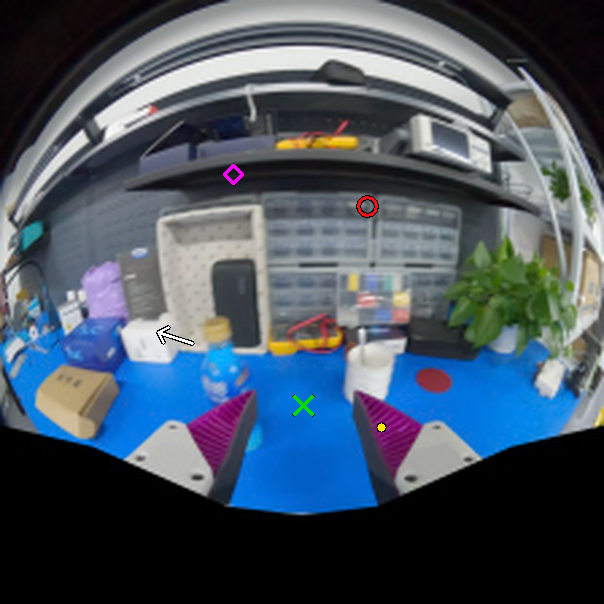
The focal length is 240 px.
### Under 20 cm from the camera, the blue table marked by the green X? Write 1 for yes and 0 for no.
0

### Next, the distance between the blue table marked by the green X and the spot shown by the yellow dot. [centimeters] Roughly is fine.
Going straight from the blue table marked by the green X to the spot shown by the yellow dot covers 36 cm.

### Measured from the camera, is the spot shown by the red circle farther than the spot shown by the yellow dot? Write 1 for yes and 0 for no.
1

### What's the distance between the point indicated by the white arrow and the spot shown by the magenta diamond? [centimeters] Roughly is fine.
The spot shown by the magenta diamond lies at a distance from the point indicated by the white arrow of about 45 cm.

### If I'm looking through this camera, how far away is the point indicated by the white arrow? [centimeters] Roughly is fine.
The point indicated by the white arrow has a depth from the camera of 51 cm.

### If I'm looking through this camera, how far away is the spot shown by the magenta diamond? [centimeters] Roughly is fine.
The spot shown by the magenta diamond is at a depth of 53 cm.

